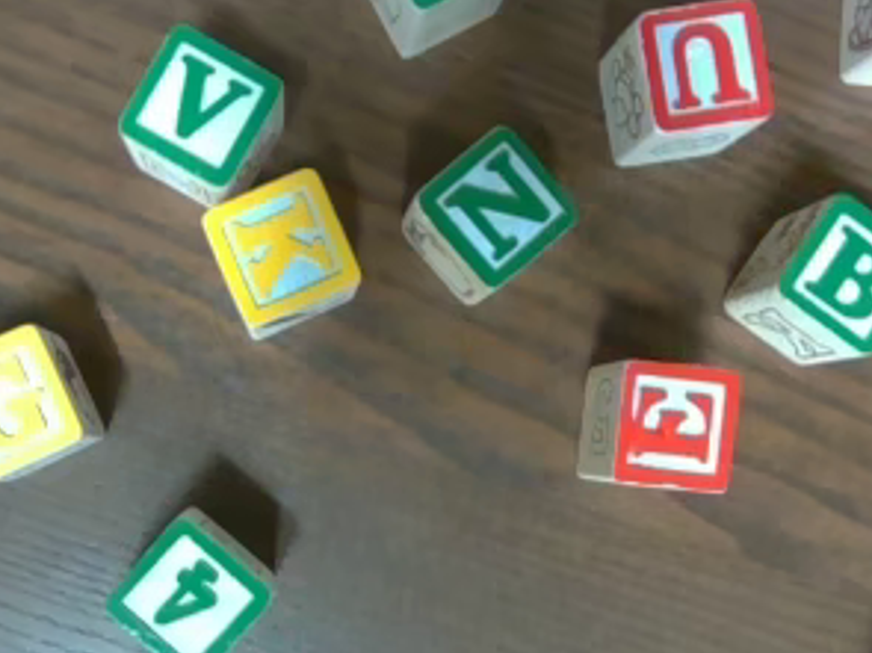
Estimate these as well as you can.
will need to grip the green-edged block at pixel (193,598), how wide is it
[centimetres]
3.0 centimetres

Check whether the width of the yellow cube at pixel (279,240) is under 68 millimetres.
yes

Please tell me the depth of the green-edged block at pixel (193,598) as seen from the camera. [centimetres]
22.9 centimetres

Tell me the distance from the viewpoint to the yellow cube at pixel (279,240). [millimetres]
228 millimetres

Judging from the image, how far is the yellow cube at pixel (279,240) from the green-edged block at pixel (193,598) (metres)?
0.087 metres

